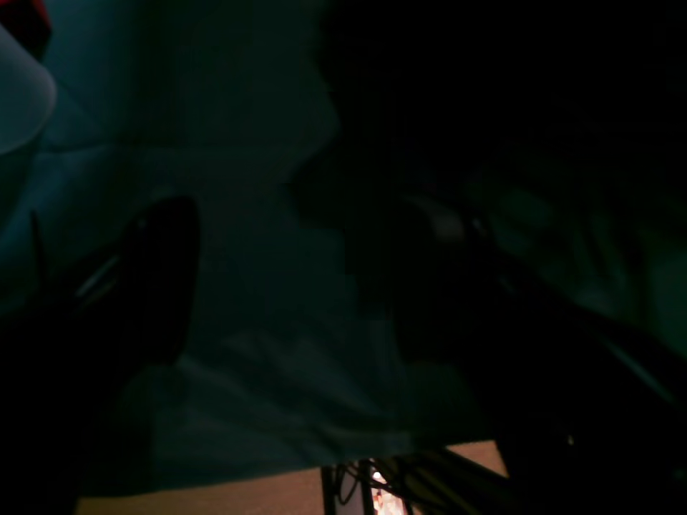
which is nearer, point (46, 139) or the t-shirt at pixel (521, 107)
point (46, 139)
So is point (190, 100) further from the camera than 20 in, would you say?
no
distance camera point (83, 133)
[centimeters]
24.5 cm
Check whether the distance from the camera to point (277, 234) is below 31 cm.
yes
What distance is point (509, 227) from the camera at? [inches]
10.0 in
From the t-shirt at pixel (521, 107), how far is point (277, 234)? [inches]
7.6 in
